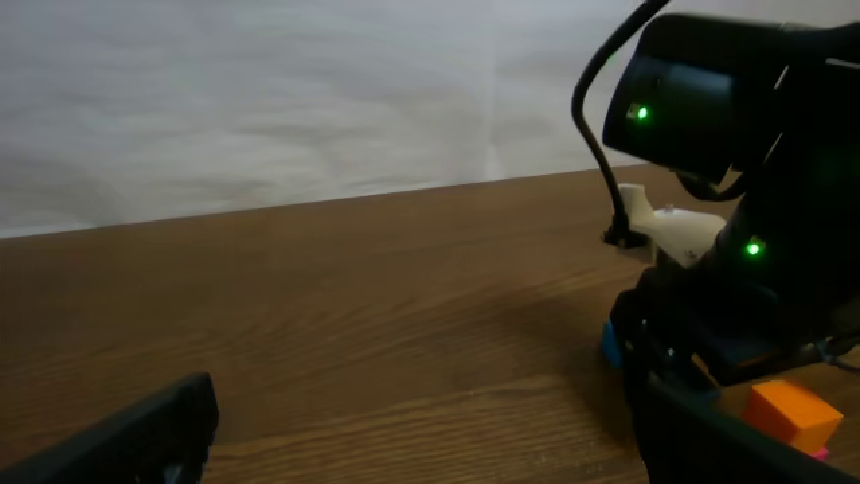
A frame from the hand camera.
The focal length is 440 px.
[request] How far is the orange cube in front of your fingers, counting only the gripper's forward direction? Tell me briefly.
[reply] Roughly 9.8 centimetres.
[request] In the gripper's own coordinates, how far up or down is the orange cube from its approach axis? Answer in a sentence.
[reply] Move 9.9 centimetres down.
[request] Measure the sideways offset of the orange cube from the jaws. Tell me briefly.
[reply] About 17.9 centimetres right.
